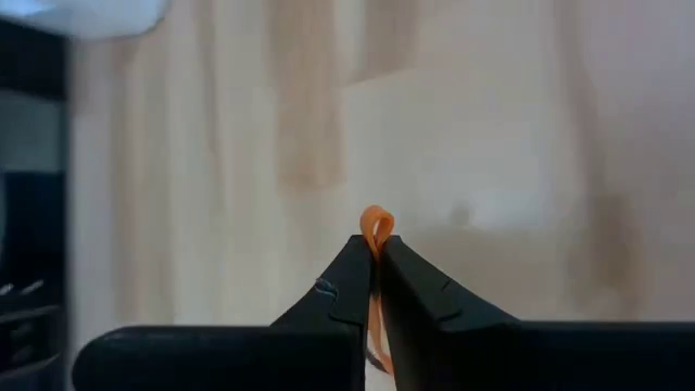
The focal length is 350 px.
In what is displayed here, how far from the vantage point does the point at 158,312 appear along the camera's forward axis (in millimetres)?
243

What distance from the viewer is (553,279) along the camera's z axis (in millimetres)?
130

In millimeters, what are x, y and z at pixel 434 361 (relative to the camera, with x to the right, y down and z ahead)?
(15, 28, 61)

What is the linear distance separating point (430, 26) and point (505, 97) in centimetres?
4.8

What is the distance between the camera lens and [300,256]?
18.7 cm

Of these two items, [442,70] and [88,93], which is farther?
[88,93]

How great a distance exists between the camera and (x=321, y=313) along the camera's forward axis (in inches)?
2.43

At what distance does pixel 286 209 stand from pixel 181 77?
130 mm

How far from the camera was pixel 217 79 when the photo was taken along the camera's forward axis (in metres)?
0.23

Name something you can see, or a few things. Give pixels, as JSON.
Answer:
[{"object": "orange rubber band", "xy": [376, 227]}]

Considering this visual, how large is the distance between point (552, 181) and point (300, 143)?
120mm

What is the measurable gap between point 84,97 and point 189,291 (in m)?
0.21

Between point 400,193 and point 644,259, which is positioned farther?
point 400,193

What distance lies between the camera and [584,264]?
126mm

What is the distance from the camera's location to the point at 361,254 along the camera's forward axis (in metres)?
0.09

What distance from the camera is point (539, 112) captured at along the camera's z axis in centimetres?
13.6

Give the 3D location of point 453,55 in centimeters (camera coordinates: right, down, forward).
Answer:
(4.7, -6.0, 15.3)

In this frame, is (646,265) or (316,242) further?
(316,242)
